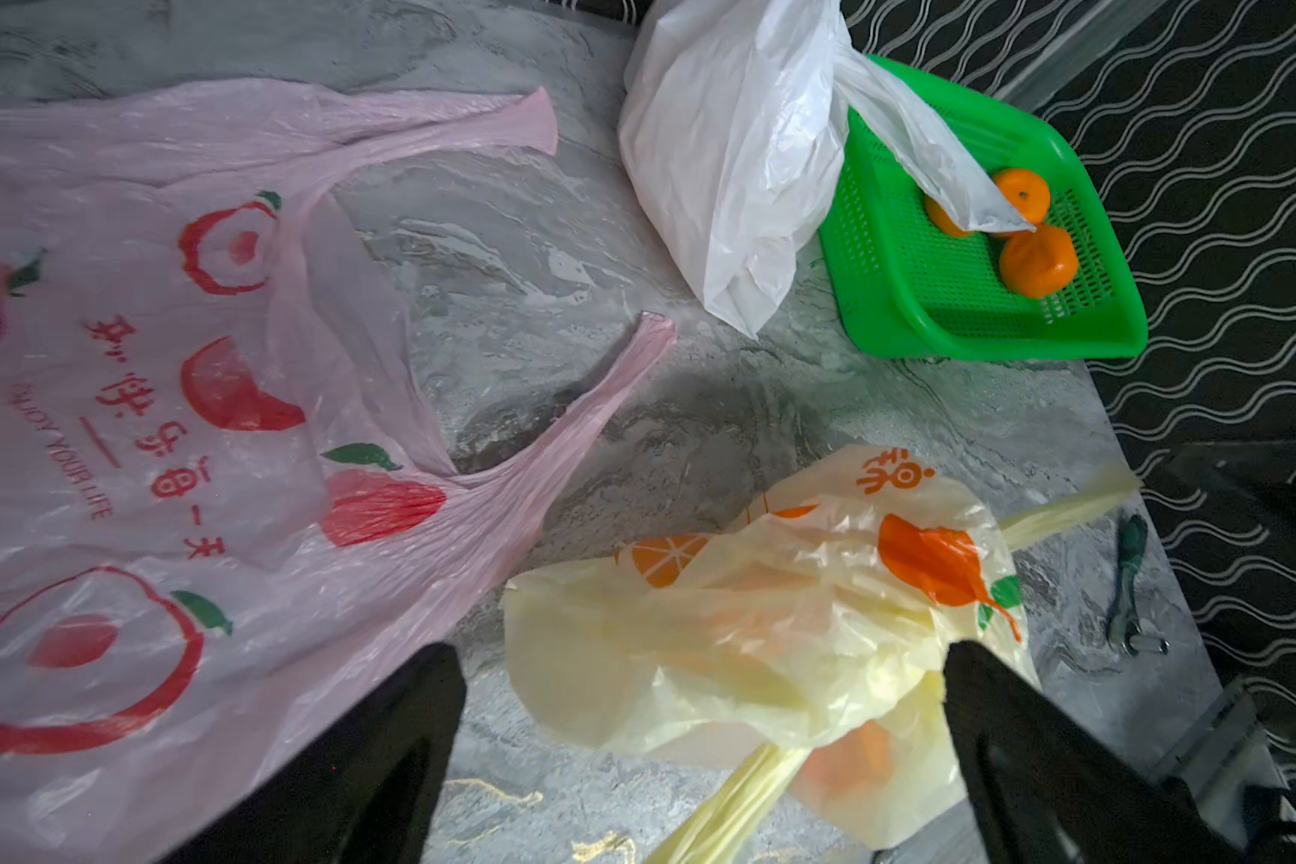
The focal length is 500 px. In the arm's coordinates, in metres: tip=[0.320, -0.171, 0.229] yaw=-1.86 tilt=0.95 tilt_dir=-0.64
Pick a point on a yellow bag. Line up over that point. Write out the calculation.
Yellow bag: pixel (757, 643)
Spot straight below the gripper: (534, 638)
Error right in the picture ≈ 0.057 m
Error up in the picture ≈ 0.001 m
Picture right, in the arm's axes = (cos(yaw), sin(yaw)) = (cos(-1.86), sin(-1.86)) = (-0.285, -0.958)
Picture up, in the arm's axes = (-sin(yaw), cos(yaw)) = (0.958, -0.285)
Move = error right × picture right + error up × picture up = 0.057 × (-0.285, -0.958) + 0.001 × (0.958, -0.285) = (-0.015, -0.055) m
New position = tip + move = (0.320, -0.171) + (-0.015, -0.055) = (0.305, -0.226) m
Distance to move = √((-0.015)² + (-0.055)²) = 0.057 m
Lined up already (within 0.02 m)? 0.057 ≥ 0.02, so no
